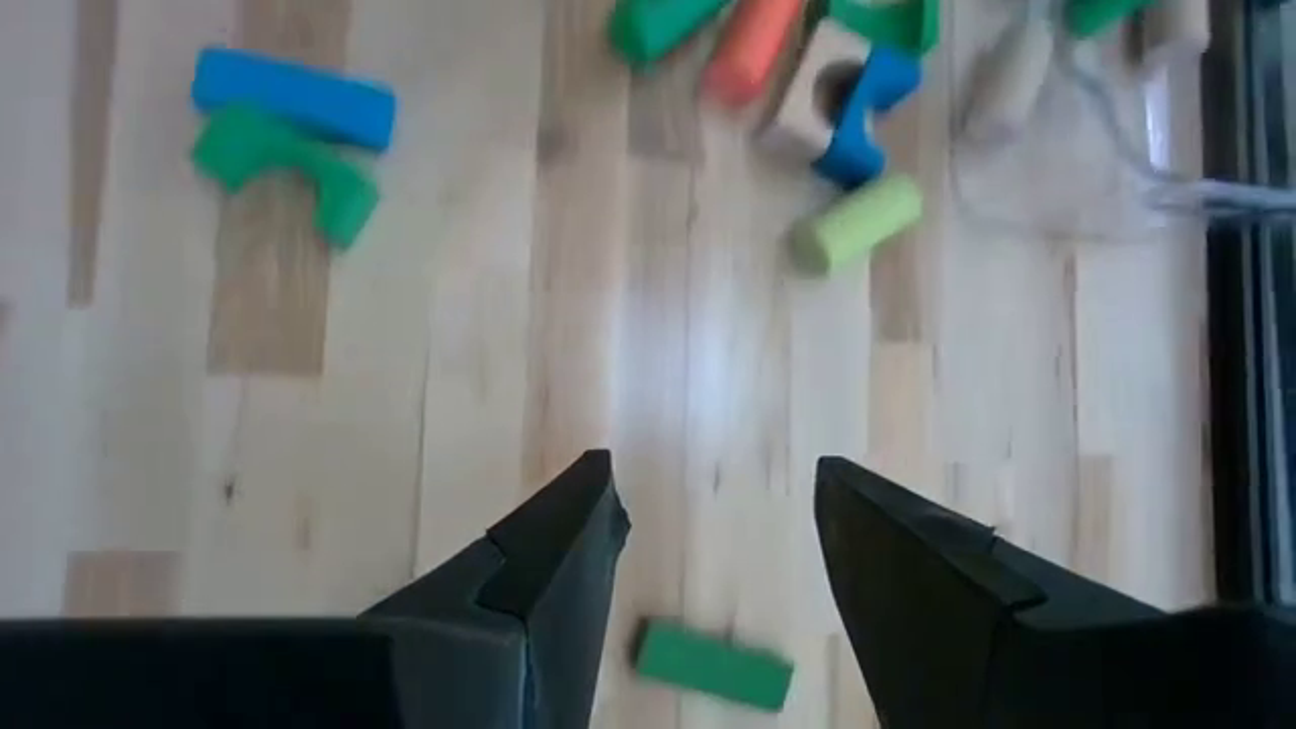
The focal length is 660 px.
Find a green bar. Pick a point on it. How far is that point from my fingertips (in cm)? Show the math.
Where the fingertips would meet: pixel (724, 478), depth ≈ 10.9 cm
Green bar: pixel (713, 665), depth ≈ 29.9 cm
Ahead = object depth − fingertip depth = 29.9 − 10.9 = 19.0 cm
Right of the fingertips ≈ 1.4 cm
Down from the fingertips ≈ 11.8 cm
Total distance = √(ahead² + right² + down²) = √(19.0² + 1.4² + 11.8²) = 22.4 cm
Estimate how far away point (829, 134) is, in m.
0.315
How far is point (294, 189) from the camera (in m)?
0.289
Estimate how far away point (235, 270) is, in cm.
28.1
